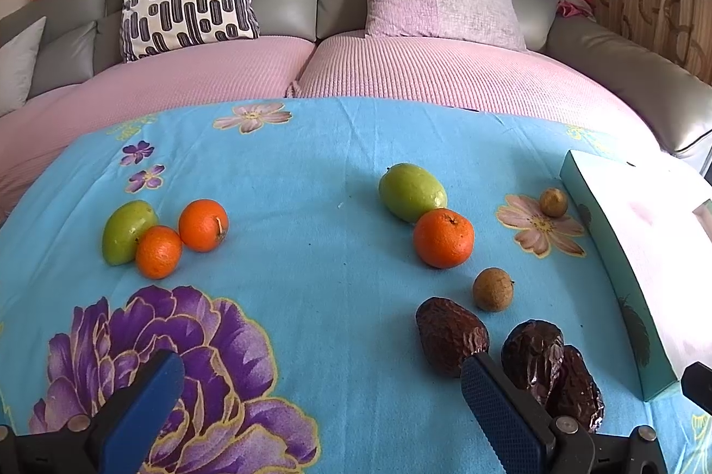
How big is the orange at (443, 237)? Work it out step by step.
True size ~ 3.6 cm
Edges: (438, 268), (448, 209)
Apparent size = sqrt((448 - 438)**2 + (268 - 209)**2) = 60 px
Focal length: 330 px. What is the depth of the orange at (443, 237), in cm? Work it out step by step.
Depth = focal length * true size / apparent size = 330 * 3.6 / 60 = 19.8 cm
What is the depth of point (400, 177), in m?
0.220
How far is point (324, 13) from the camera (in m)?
0.775
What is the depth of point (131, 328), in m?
0.176
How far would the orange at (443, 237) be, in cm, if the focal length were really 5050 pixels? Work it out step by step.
Depth = focal length * true size / apparent size = 5050 * 3.6 / 60 = 303.0 cm
